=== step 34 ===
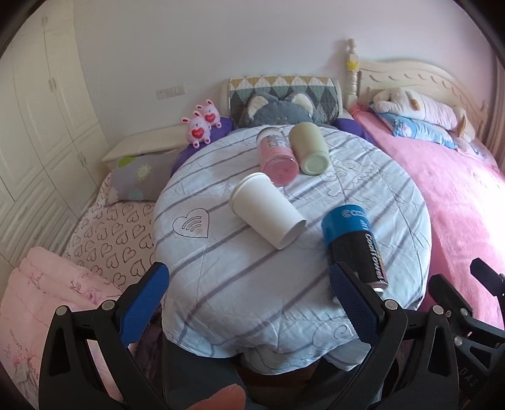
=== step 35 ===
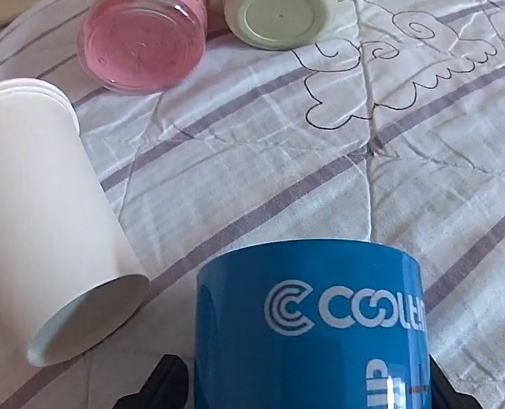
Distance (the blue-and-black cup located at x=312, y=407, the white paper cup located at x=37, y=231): 9.1cm
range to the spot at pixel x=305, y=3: 17.2cm
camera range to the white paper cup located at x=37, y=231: 9.7cm
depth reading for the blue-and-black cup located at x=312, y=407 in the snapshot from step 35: 6.0cm
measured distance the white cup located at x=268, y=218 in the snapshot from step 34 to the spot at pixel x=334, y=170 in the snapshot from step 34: 22.5cm
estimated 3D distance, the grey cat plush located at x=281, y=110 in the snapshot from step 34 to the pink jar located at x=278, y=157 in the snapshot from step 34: 75.9cm
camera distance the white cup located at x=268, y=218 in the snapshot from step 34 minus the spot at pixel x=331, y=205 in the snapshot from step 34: -6.5cm
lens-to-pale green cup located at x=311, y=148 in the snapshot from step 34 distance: 33.9cm
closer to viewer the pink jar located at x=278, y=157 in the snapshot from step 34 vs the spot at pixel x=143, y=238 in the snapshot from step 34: The pink jar located at x=278, y=157 in the snapshot from step 34
